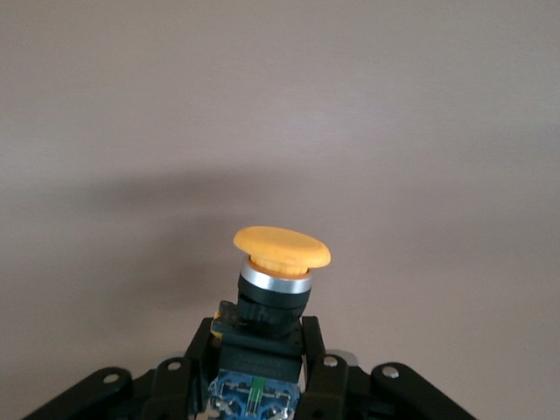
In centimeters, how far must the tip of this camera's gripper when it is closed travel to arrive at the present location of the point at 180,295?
17.4

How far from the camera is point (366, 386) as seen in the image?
0.110 meters

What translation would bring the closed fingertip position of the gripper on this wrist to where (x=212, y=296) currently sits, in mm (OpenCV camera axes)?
(-55, 20, 154)

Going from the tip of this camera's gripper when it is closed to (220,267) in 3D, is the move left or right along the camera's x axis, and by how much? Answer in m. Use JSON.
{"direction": "left", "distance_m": 0.046}

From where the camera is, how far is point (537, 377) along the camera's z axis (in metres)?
0.355

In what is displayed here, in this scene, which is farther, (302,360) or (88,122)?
(88,122)

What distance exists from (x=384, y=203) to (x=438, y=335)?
0.149 metres

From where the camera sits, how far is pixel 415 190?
0.312m

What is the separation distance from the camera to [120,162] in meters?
0.292

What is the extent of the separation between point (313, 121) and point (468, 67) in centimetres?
14.6

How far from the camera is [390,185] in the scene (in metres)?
0.310

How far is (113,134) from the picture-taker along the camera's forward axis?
0.288 m

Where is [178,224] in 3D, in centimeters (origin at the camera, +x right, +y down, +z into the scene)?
(-9.4, 1.2, 30.4)

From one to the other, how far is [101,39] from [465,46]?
1.012 feet

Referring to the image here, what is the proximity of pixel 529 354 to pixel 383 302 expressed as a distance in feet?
0.564

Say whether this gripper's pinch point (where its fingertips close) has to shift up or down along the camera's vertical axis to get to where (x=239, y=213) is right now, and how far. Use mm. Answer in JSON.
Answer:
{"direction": "up", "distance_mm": 57}

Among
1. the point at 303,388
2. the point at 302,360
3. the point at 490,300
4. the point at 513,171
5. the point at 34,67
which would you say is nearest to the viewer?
the point at 302,360

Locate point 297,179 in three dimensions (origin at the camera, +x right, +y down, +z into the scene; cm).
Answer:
(1.3, -2.8, 30.4)

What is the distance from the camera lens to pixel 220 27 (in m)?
0.279

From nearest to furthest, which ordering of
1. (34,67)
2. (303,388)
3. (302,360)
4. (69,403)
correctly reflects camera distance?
(69,403), (302,360), (303,388), (34,67)

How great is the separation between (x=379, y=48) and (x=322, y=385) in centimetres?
27.8

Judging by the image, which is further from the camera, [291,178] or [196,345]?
[291,178]

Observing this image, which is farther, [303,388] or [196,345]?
[303,388]

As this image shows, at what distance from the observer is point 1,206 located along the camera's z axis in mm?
292

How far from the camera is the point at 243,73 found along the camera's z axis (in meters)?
0.286

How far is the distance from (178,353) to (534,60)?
42.4 centimetres

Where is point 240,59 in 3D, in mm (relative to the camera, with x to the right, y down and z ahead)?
(-35, -128, 284)
